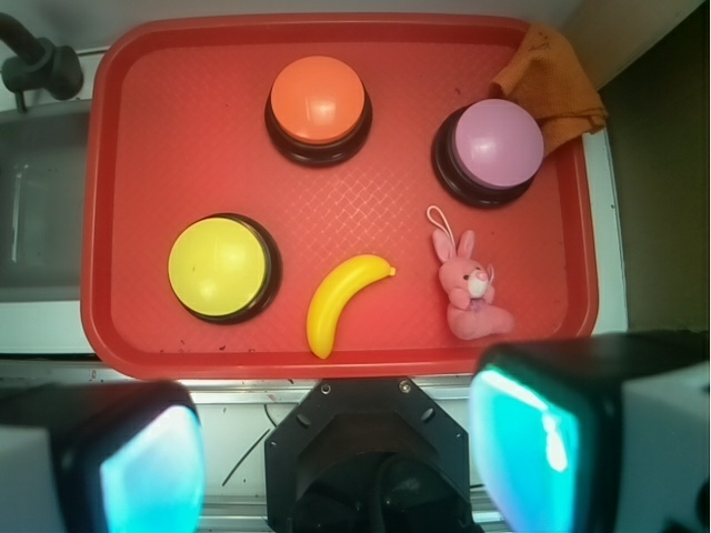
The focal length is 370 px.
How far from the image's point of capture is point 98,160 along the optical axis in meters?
0.312

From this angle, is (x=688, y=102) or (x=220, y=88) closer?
(x=688, y=102)

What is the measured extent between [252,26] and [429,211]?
232 millimetres

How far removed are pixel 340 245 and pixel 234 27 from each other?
22.2 cm

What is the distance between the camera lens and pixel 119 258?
12.53 inches

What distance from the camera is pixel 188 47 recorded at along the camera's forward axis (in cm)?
33.6

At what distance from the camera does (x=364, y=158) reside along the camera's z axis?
12.87 inches

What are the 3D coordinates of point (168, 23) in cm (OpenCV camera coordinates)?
(-15.8, -23.1, 32.2)

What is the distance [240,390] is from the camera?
316 millimetres

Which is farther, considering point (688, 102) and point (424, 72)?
point (424, 72)

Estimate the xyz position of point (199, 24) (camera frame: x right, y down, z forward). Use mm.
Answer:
(-127, -227, 321)

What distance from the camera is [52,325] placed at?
1.046 ft

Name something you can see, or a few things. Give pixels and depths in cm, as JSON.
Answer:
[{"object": "larger yellow button", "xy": [221, 269], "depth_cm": 27.5}, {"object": "small fuzzy pink plush animal", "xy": [471, 291], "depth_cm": 29.6}, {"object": "orange cloth", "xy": [550, 83], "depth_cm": 30.2}, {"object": "orange button", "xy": [318, 107], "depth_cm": 29.2}, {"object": "red tray", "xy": [201, 144], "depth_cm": 32.7}, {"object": "yellow plastic banana", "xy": [340, 298], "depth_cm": 29.7}]

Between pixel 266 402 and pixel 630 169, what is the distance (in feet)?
1.263

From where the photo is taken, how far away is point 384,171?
0.326 meters

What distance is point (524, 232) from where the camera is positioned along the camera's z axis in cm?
32.4

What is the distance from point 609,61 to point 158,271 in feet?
1.431
